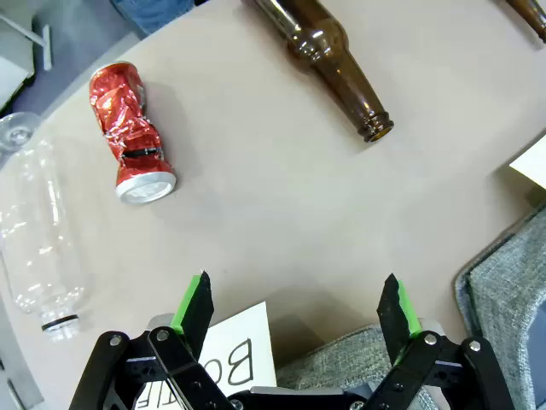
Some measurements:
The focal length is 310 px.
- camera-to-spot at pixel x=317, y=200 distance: 20.1 cm
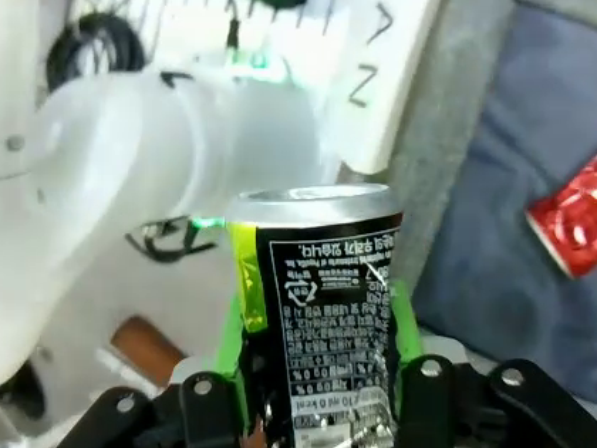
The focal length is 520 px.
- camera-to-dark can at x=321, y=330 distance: 12.4 cm
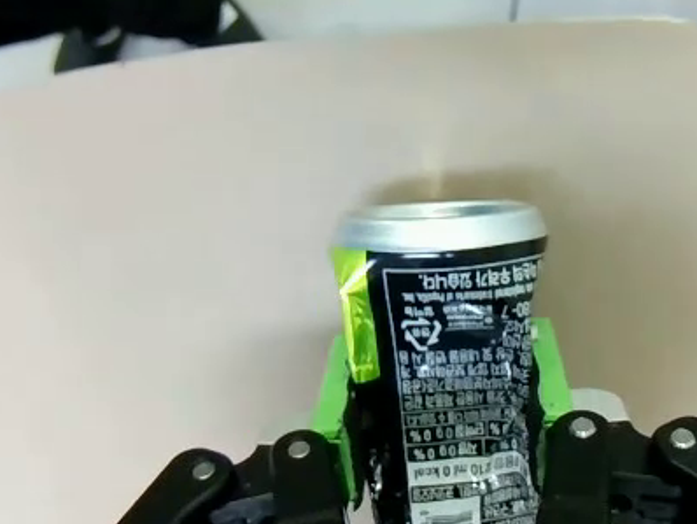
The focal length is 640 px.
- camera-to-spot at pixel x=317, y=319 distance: 16.2 cm
